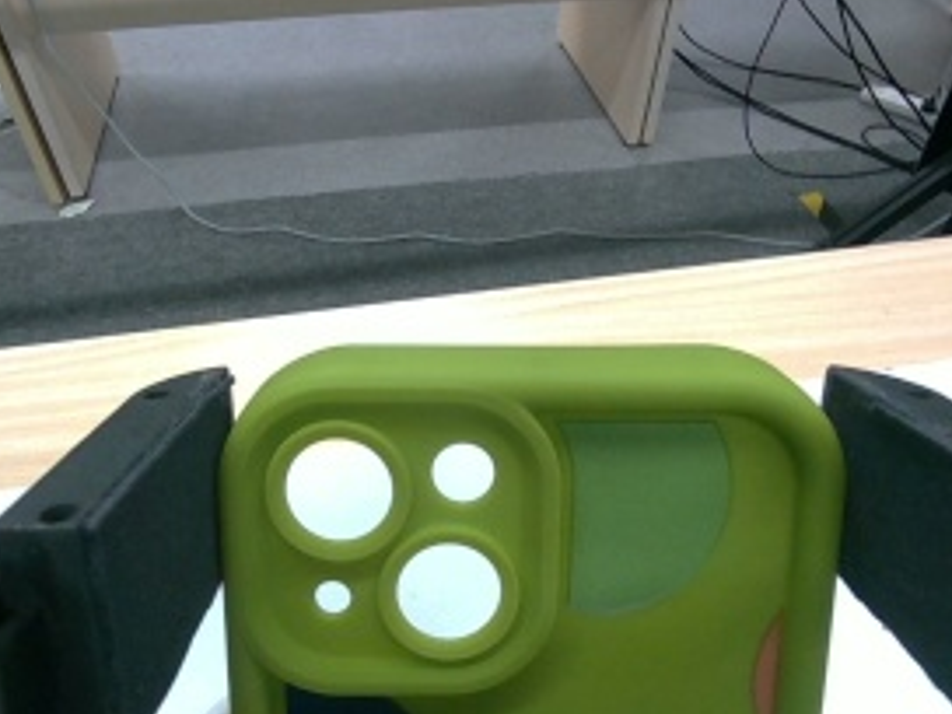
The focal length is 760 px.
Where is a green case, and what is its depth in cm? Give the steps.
Pixel: (530, 523)
Opposite edges: (225, 561), (834, 561)
Apparent size = 834 - 225 = 609 px
True size: about 6.6 cm
Distance = focal length * true size / apparent size = 760 * 6.6 / 609 = 8.2 cm
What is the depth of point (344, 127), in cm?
173.0
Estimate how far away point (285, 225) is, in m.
1.474
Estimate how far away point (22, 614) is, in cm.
6.4
